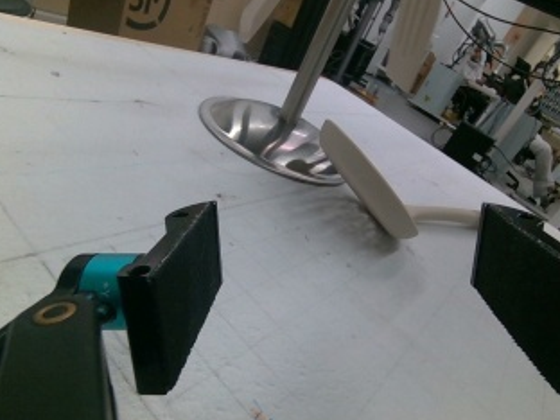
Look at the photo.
Input: Is the spot at <541, 119> less than 500 cm away from where the picture was taken?
A. No B. Yes
Output: B.
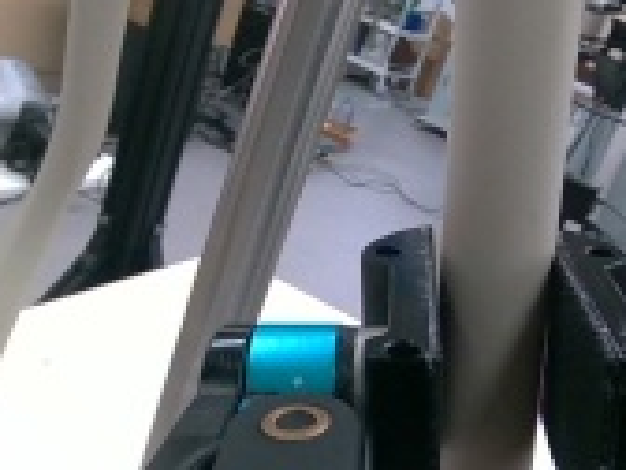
Input: Is the spot at <16, 363> less than 80 cm away from where the picture was taken?
A. No B. Yes
Output: B.
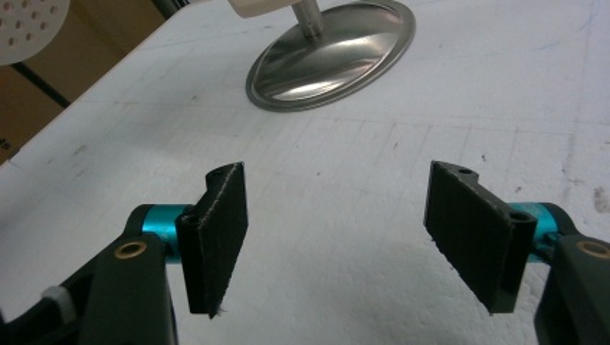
Input: Is the spot at <271, 163> less than 9.7 cm away from where the picture was taken?
A. No B. Yes
Output: A.
